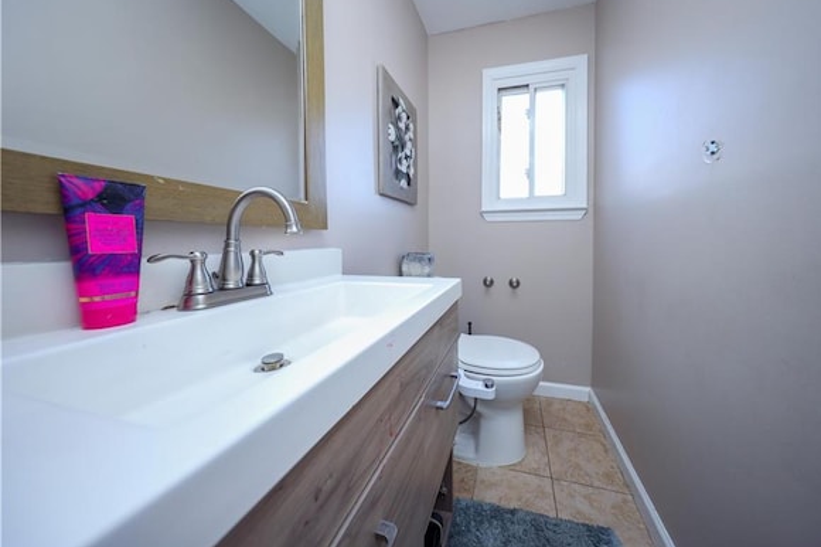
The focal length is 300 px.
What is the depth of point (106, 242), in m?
0.429
